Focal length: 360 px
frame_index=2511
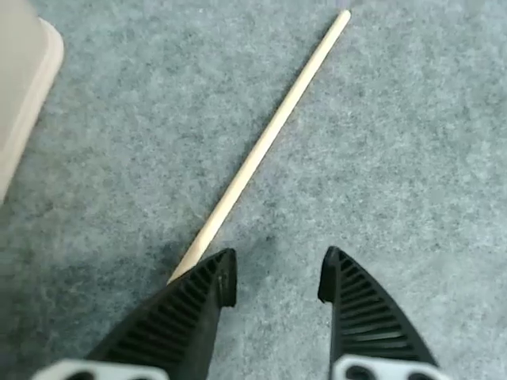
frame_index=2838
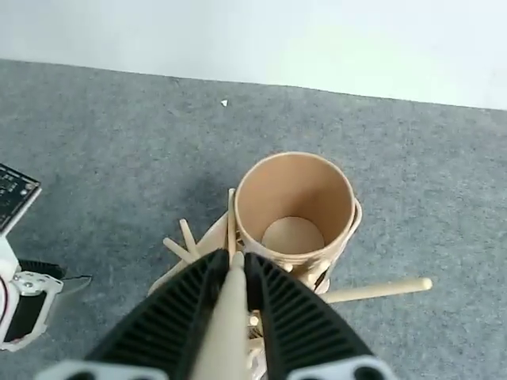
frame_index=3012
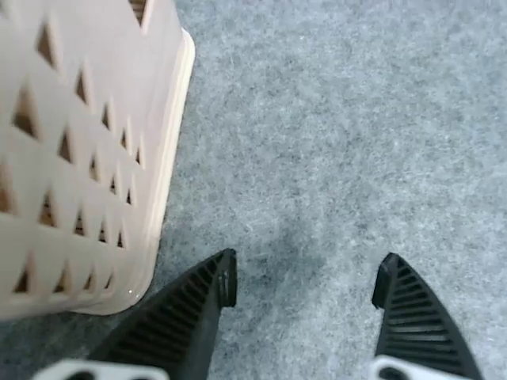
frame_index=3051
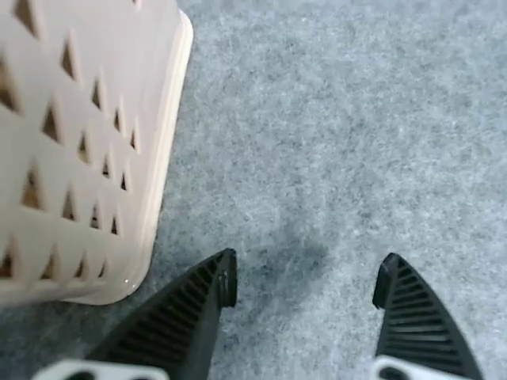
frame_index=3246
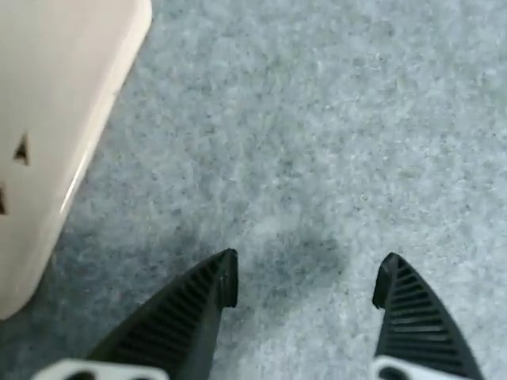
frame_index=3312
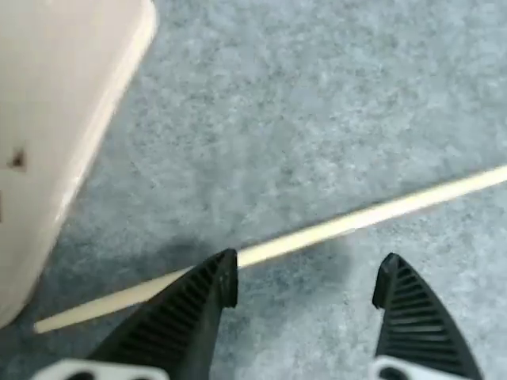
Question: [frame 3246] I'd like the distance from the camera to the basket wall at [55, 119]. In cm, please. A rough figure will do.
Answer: approx. 11cm

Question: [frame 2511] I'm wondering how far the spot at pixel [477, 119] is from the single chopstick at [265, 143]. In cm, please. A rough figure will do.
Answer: approx. 11cm

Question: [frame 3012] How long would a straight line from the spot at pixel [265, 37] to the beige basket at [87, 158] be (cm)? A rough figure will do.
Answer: approx. 12cm

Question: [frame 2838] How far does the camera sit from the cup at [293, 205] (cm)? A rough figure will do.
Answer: approx. 29cm

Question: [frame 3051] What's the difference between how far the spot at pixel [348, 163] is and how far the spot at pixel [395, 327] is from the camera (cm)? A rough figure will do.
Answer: approx. 7cm

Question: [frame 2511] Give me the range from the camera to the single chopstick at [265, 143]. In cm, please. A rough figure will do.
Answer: approx. 15cm

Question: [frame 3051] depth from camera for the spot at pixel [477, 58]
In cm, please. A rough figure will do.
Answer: approx. 17cm

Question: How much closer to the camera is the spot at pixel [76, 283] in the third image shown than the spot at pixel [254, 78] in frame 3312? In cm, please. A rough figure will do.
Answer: 4cm

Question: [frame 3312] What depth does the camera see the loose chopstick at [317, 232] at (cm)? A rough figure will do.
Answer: approx. 13cm

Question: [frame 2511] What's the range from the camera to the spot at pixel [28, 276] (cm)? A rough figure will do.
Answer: approx. 13cm

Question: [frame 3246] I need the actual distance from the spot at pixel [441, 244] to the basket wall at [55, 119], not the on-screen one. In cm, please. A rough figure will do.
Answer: approx. 14cm

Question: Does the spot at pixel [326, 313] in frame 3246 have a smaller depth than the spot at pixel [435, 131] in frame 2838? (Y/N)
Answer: Y

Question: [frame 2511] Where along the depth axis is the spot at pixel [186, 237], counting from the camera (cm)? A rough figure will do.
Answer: approx. 14cm

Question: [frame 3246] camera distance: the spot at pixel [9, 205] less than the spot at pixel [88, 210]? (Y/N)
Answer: Y

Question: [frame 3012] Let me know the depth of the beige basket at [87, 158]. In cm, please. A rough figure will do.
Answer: approx. 9cm

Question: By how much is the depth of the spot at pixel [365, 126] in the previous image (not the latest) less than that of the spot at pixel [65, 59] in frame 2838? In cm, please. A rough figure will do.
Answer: 42cm

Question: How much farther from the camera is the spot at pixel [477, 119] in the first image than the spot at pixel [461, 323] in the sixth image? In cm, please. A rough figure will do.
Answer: 4cm

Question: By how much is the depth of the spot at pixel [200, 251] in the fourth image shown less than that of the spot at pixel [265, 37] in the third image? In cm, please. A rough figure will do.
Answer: 3cm

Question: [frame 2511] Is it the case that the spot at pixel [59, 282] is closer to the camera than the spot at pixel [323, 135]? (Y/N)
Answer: Y

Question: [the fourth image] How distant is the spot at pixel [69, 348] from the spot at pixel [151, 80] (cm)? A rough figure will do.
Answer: approx. 11cm

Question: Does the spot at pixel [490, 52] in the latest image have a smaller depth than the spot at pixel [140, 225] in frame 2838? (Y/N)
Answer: Y

